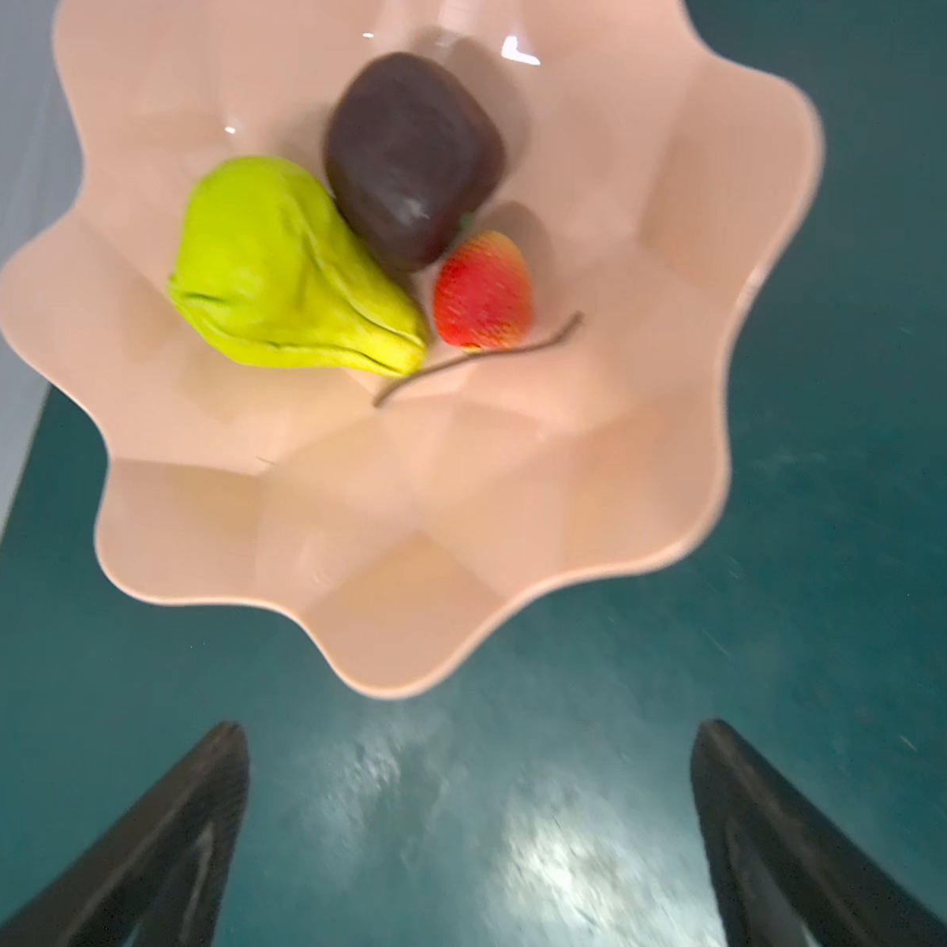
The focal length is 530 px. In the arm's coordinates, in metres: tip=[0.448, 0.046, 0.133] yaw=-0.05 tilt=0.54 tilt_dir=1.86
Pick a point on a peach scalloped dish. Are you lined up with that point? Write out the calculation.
Peach scalloped dish: at (456, 533)
Going straight down, the gripper lands at: (522, 608)
Gap right in the picture ≈ -0.021 m
Gap up in the picture ≈ 0.030 m
Picture right, in the arm's axes = (cos(yaw), sin(yaw)) = (cos(-0.05), sin(-0.05)) = (0.999, -0.050)
Picture up, in the arm's axes = (-sin(yaw), cos(yaw)) = (0.050, 0.999)
Move = gap right × picture right + gap up × picture up = -0.021 × (0.999, -0.050) + 0.030 × (0.050, 0.999) = (-0.019, 0.031) m
Goal = tip + move = (0.448, 0.046) + (-0.019, 0.031) = (0.429, 0.077) m
Length of the move = √((-0.019)² + 0.031²) = 0.036 m
Lined up (within 0.02 m)? 0.036 ≥ 0.02, so no
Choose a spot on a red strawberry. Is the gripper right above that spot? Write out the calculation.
Red strawberry: at (484, 290)
Going straight down, the gripper lands at: (522, 608)
Gap right in the picture ≈ -0.008 m
Gap up in the picture ≈ 0.109 m
Picture right, in the arm's axes = (cos(yaw), sin(yaw)) = (cos(-0.05), sin(-0.05)) = (0.999, -0.050)
Picture up, in the arm's axes = (-sin(yaw), cos(yaw)) = (0.050, 0.999)
Move = gap right × picture right + gap up × picture up = -0.008 × (0.999, -0.050) + 0.109 × (0.050, 0.999) = (-0.003, 0.109) m
Goal = tip + move = (0.448, 0.046) + (-0.003, 0.109) = (0.445, 0.155) m
Length of the move = √((-0.003)² + 0.109²) = 0.109 m
Lined up (within 0.02 m)? 0.109 ≥ 0.02, so no
